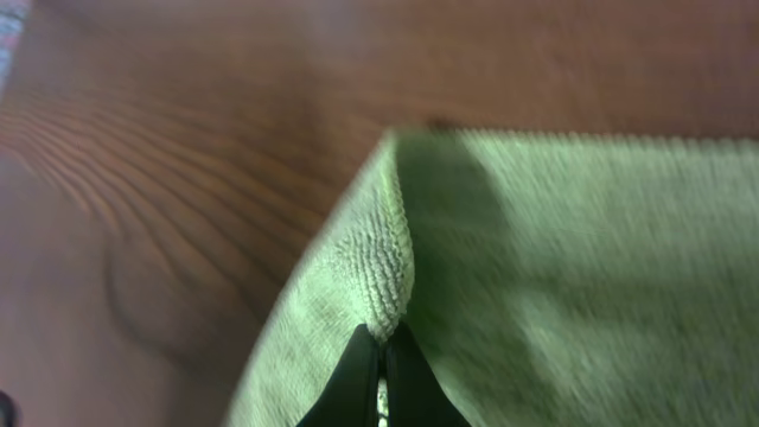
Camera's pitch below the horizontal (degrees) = 54°
